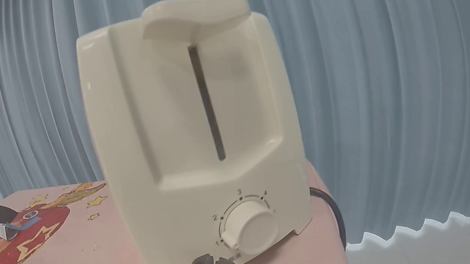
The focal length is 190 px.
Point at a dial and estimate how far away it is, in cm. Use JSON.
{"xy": [249, 229], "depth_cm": 10.1}
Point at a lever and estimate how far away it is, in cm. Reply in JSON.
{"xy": [196, 16], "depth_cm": 7.6}
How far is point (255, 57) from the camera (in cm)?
10.7
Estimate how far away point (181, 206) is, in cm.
9.7
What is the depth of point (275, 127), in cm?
11.9
